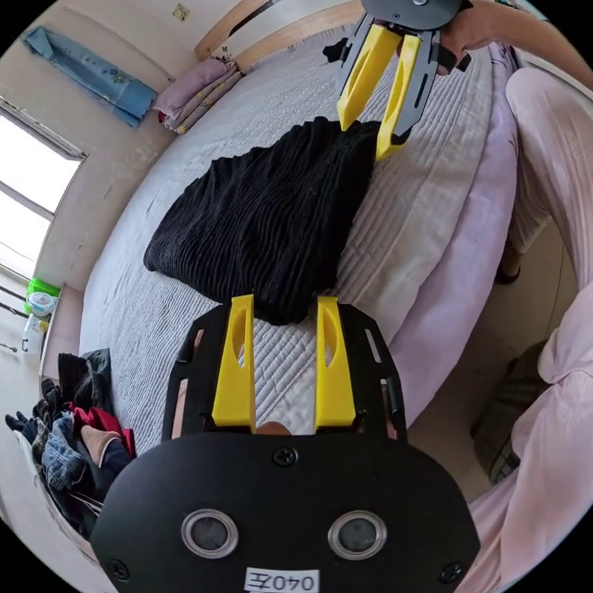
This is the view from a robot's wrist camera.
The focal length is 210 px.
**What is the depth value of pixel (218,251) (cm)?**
I'd estimate 21.4 cm.

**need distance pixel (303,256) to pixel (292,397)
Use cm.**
roughly 11.2 cm

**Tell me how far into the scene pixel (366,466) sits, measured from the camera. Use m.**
About 0.044 m from the camera.

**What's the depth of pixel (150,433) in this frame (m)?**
It's roughly 0.236 m from the lens.

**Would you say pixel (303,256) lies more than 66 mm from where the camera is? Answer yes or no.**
Yes

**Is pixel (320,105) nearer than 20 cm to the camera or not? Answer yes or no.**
No

